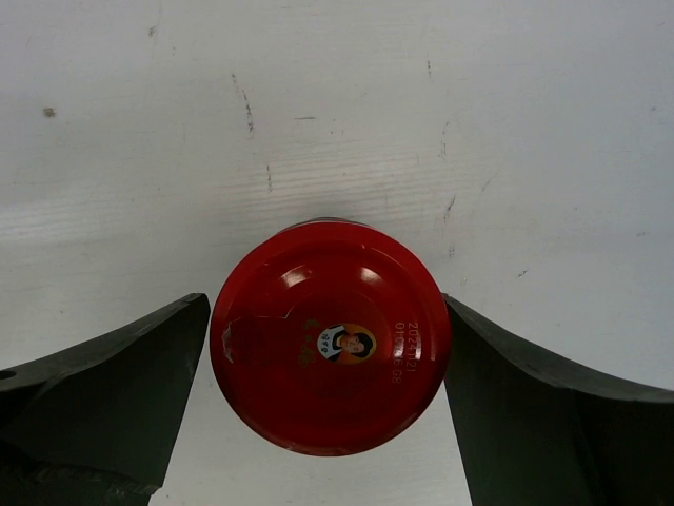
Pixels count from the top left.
Question: For the red-capped condiment bottle at x=329, y=338 and the spot at pixel x=626, y=27, which is farther from the camera?
(A) the spot at pixel x=626, y=27
(B) the red-capped condiment bottle at x=329, y=338
Answer: A

Question: What distance is the spot at pixel x=131, y=357 from the camera at?
(A) 10cm
(B) 6cm
Answer: A

Question: What is the distance between the camera and the spot at pixel x=186, y=187?
(A) 24cm
(B) 38cm
(C) 61cm
(D) 15cm
Answer: A

Question: Distance of the spot at pixel x=300, y=144 from camera < 40cm?
(A) No
(B) Yes
Answer: B

